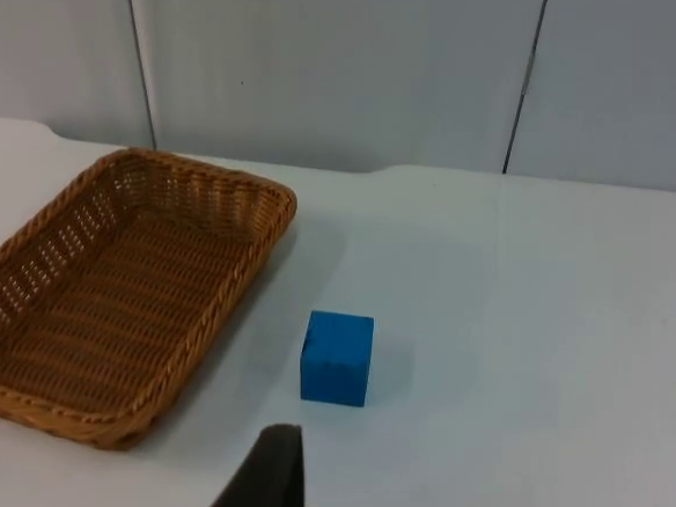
point (402, 468) camera range ... 0.494 m
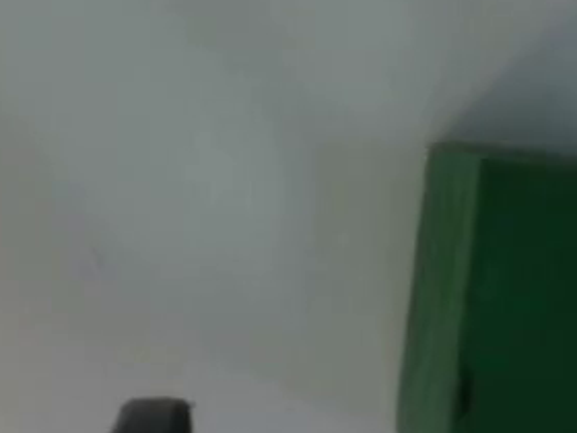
point (27, 361) camera range ... 0.210 m
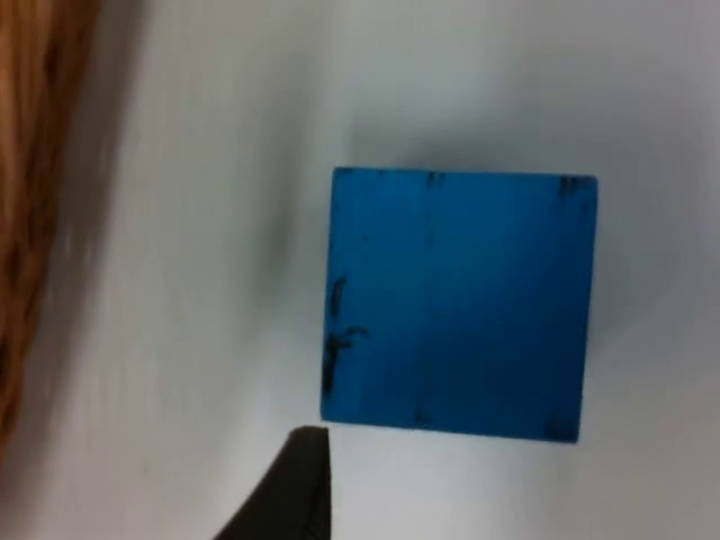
point (511, 35) camera range ... 0.172 m
